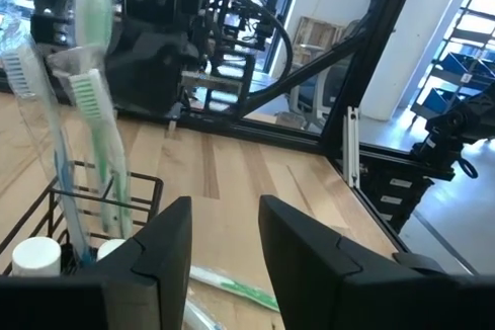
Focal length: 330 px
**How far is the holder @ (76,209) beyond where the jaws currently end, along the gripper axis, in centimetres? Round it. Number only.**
10

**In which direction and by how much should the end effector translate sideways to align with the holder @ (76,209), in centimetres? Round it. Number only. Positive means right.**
-10

